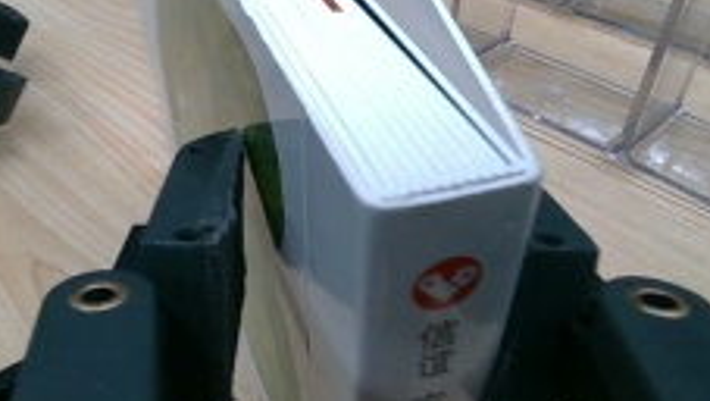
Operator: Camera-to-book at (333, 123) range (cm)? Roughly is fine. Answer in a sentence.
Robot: The distance from the camera to the book at (333, 123) is 7 cm.
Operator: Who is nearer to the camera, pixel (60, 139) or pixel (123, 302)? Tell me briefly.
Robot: Depth-wise, of pixel (60, 139) and pixel (123, 302), the nearer is pixel (123, 302).
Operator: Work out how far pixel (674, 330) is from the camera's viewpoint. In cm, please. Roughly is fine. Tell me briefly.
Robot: Pixel (674, 330) lies at roughly 7 cm from the camera.
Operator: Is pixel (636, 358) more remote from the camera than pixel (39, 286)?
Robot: No
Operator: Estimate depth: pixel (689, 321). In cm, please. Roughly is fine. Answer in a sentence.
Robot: Seen from the camera, pixel (689, 321) lies at a depth of 7 cm.
